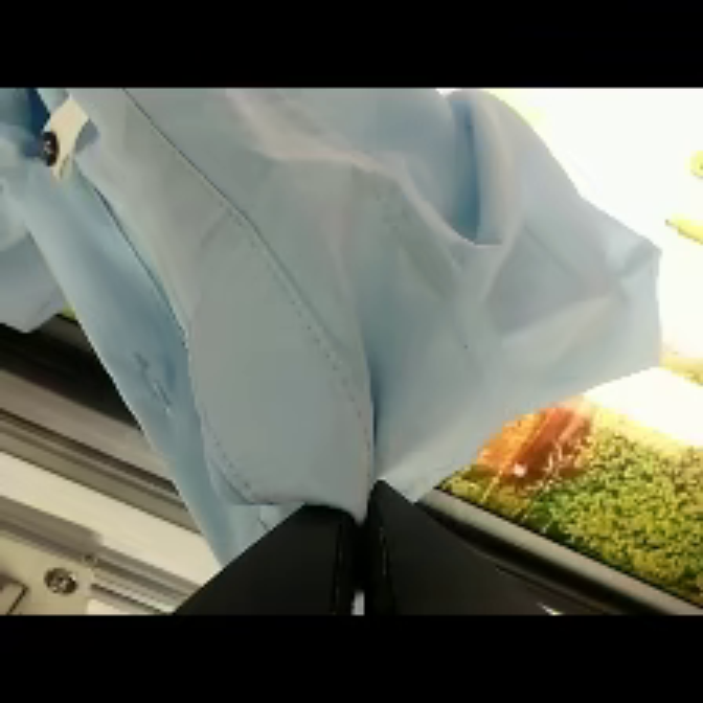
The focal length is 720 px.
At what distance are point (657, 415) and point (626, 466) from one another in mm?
34

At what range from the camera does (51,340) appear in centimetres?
37.2

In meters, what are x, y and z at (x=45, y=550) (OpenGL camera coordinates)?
(-0.147, -0.090, -0.405)

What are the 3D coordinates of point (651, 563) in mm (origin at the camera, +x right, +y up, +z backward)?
(200, -100, -419)

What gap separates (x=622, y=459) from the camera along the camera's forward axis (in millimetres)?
388

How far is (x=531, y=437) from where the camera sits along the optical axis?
38.7cm

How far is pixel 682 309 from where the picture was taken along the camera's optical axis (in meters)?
0.339

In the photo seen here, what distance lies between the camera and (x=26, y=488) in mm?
405

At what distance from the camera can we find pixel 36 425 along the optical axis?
395 mm

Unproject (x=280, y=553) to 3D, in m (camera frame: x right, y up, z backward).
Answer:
(-0.004, -0.027, -0.121)

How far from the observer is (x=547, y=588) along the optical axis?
17.12 inches

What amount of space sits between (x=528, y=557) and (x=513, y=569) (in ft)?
0.045

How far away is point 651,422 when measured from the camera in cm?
37.4

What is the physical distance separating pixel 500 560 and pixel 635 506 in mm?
81

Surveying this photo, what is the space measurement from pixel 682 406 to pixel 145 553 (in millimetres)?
303

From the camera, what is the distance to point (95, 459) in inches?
15.81

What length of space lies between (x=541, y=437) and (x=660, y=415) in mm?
59

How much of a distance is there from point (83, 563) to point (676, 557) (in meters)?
0.339
